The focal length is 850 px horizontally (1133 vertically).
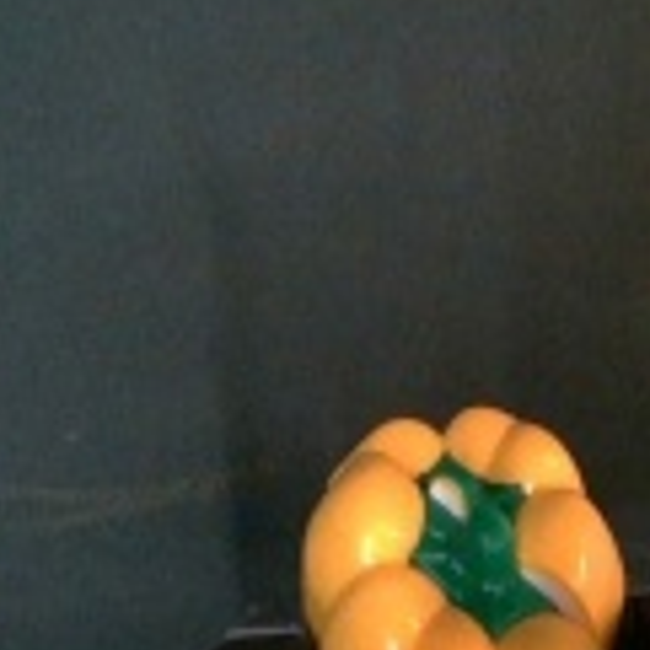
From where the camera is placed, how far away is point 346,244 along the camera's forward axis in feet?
0.629

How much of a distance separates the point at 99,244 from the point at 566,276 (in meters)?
0.104

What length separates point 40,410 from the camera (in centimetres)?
19.1

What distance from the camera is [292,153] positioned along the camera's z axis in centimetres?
18.9

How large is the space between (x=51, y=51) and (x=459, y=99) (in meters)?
0.085

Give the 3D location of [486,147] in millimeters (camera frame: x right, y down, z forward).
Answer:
(37, -30, 192)

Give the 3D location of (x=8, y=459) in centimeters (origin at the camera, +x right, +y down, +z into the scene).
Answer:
(-6.8, 2.2, 19.1)

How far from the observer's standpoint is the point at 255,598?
19.8cm

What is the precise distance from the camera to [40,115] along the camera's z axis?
0.608ft

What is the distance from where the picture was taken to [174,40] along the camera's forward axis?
0.186m

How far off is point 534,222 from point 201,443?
0.085 m

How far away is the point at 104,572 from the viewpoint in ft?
0.640

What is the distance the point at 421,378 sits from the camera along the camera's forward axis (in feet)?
0.642

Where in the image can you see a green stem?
[475, 555]

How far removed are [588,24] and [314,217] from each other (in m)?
0.070
